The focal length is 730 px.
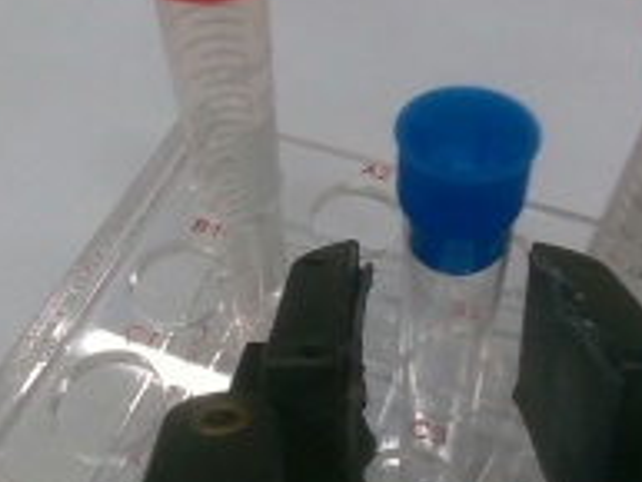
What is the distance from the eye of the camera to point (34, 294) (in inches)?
8.26

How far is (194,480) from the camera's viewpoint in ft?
0.203

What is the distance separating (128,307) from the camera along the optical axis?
20.6 cm

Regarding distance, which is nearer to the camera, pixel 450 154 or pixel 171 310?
pixel 450 154

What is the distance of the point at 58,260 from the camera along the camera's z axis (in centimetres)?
21.7

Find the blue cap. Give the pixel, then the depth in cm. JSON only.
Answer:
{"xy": [467, 191], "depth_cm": 6.5}

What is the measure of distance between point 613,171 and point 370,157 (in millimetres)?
80

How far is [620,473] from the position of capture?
72 mm

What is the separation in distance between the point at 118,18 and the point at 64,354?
0.484 feet

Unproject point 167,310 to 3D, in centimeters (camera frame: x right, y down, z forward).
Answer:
(-4.2, 2.0, 20.5)

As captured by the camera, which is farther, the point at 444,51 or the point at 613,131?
the point at 444,51

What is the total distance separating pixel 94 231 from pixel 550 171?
14.5cm

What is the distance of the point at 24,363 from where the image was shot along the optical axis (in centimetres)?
19.5

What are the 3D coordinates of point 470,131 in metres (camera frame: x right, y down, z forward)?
(0.014, -0.010, 0.066)

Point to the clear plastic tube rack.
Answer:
(171, 344)

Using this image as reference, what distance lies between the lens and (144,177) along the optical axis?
0.776 feet

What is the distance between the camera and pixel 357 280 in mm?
94

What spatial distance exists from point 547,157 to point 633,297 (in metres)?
0.156

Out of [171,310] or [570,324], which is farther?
[171,310]
